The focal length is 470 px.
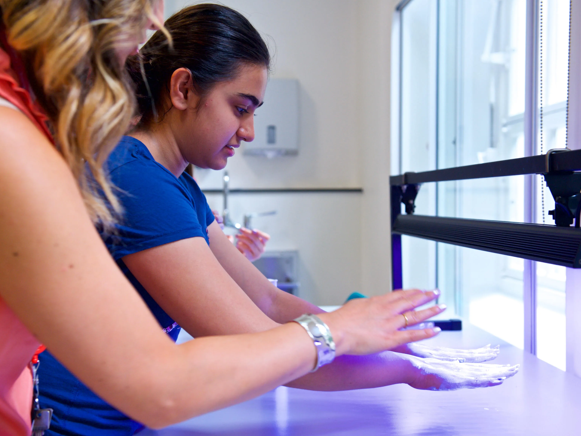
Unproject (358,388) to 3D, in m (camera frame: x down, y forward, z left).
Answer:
(0.29, 0.79, -0.12)

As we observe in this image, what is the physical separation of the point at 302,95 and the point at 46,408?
254 cm

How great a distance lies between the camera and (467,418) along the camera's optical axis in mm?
780

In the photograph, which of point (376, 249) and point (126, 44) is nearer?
point (126, 44)

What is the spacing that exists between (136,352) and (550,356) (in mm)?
1166

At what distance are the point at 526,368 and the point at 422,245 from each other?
1.27m

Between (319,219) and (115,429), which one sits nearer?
(115,429)

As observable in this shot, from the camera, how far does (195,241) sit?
656 millimetres

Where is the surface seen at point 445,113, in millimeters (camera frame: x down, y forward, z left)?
(-486, 2185, -722)

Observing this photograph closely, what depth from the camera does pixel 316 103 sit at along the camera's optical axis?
2.97 m

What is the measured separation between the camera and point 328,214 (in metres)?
2.93

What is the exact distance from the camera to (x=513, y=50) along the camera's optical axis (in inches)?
69.8

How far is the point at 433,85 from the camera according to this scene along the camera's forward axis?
2.22 metres

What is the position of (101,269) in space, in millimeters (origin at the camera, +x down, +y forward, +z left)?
(47, 416, 171)

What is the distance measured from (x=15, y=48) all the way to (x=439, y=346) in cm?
110

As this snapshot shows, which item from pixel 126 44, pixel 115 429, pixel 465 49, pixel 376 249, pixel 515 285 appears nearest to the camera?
pixel 126 44

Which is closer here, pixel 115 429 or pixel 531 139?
pixel 115 429

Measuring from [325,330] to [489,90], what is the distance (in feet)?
5.71

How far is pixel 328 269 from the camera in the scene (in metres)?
2.94

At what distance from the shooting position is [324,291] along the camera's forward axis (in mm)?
2934

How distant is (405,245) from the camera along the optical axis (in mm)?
2343

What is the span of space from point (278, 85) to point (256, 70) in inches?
80.9

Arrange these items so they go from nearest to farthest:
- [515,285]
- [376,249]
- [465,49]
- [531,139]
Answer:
1. [531,139]
2. [515,285]
3. [465,49]
4. [376,249]
